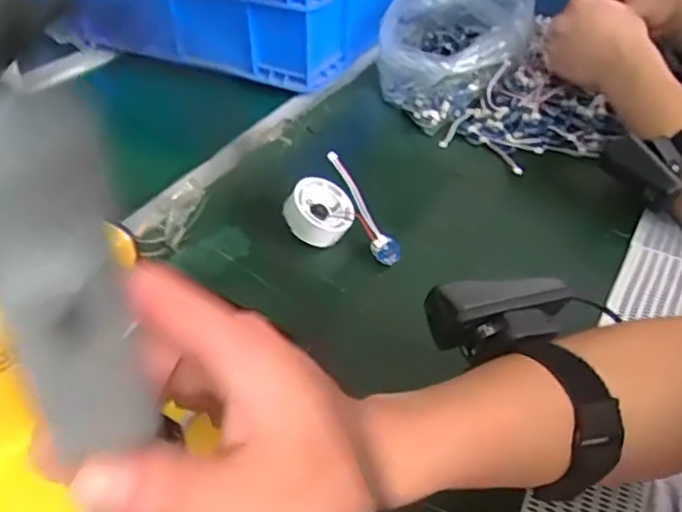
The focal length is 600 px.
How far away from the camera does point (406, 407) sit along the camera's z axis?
0.824ft

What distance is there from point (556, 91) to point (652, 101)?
10.6cm

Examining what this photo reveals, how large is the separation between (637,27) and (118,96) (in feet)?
2.117

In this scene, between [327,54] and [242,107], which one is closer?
[327,54]

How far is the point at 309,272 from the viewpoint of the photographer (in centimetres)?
48.2

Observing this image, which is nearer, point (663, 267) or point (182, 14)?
point (663, 267)

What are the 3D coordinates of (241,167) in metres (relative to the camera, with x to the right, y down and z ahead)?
(-0.096, -0.082, 0.578)

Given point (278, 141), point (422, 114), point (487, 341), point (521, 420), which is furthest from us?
point (422, 114)

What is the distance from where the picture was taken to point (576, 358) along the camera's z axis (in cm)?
28.8

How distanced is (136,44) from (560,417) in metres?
0.752

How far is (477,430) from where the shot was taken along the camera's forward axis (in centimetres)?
25.0

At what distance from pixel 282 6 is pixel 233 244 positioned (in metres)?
0.309

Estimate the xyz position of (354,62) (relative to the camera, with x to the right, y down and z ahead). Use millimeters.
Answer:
(14, -237, 782)

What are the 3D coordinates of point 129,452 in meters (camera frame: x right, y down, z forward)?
(-0.062, 0.057, 0.165)

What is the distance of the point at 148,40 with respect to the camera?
80.1cm

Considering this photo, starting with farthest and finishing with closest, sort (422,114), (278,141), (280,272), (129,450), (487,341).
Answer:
(422,114), (278,141), (280,272), (487,341), (129,450)

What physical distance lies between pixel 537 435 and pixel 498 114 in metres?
0.491

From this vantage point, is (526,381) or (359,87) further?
(359,87)

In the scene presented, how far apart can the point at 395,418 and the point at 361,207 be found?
0.905 feet

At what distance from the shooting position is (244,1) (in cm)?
70.1

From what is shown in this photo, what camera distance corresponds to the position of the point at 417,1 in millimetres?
821

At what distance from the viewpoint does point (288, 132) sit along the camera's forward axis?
2.126 feet

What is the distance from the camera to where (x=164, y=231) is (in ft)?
1.663
